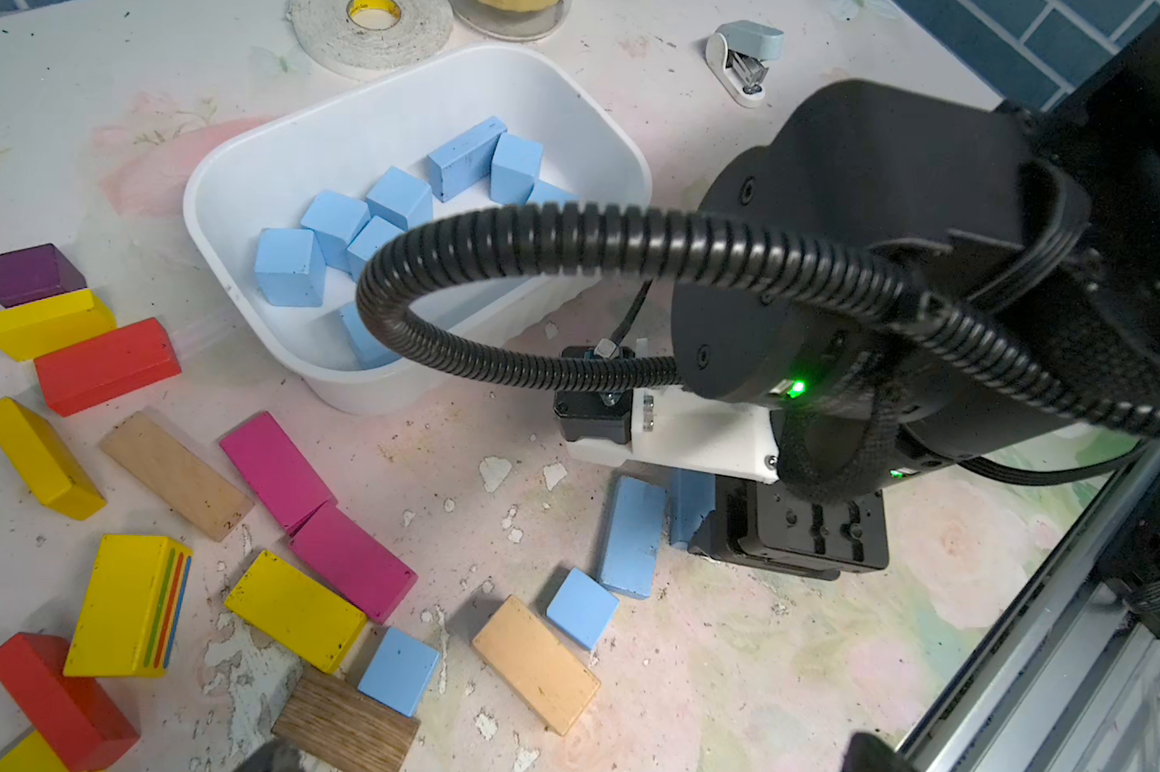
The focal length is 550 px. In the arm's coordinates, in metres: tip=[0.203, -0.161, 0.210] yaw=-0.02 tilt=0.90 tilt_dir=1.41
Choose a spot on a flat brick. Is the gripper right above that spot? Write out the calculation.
Flat brick: at (632, 534)
Spot straight below the gripper: (500, 711)
Gap right in the picture ≈ 0.067 m
Gap up in the picture ≈ 0.083 m
Picture right, in the arm's axes = (cos(yaw), sin(yaw)) = (cos(-0.02), sin(-0.02)) = (1.000, -0.020)
Picture up, in the arm's axes = (-sin(yaw), cos(yaw)) = (0.020, 1.000)
Move = gap right × picture right + gap up × picture up = 0.067 × (1.000, -0.020) + 0.083 × (0.020, 1.000) = (0.069, 0.082) m
Goal = tip + move = (0.203, -0.161) + (0.069, 0.082) = (0.272, -0.079) m
Distance to move = √(0.069² + 0.082²) = 0.107 m
Lined up (within 0.02 m)? 0.107 ≥ 0.02, so no
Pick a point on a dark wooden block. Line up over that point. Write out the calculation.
Dark wooden block: at (344, 727)
Spot straight below the gripper: (500, 711)
Gap right in the picture ≈ -0.072 m
Gap up in the picture ≈ -0.005 m
Picture right, in the arm's axes = (cos(yaw), sin(yaw)) = (cos(-0.02), sin(-0.02)) = (1.000, -0.020)
Picture up, in the arm's axes = (-sin(yaw), cos(yaw)) = (0.020, 1.000)
Move = gap right × picture right + gap up × picture up = -0.072 × (1.000, -0.020) + (-0.005) × (0.020, 1.000) = (-0.072, -0.004) m
Goal = tip + move = (0.203, -0.161) + (-0.072, -0.004) = (0.131, -0.165) m
Distance to move = √((-0.072)² + (-0.004)²) = 0.072 m
Lined up before moving (within 0.02 m)? 0.072 ≥ 0.02, so no
